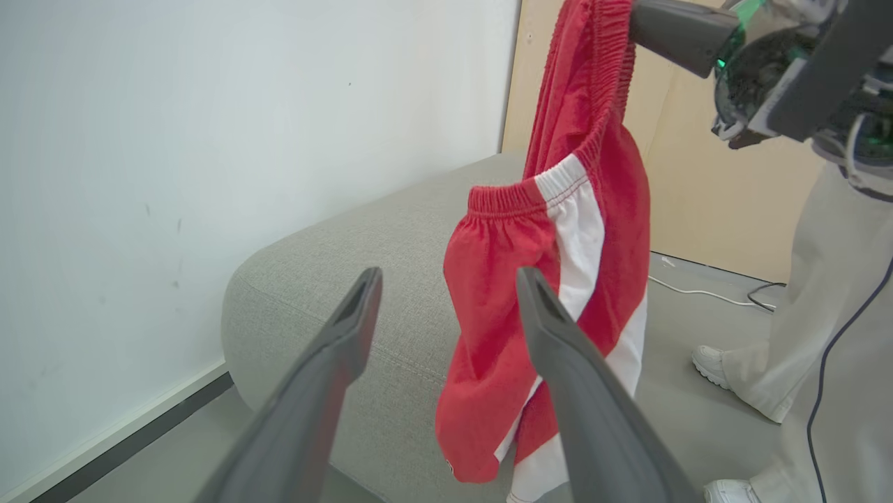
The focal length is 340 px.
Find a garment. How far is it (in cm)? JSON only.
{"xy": [559, 222], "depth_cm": 18.6}
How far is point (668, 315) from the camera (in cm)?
104.1
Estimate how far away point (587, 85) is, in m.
0.187
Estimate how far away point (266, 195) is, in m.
0.609
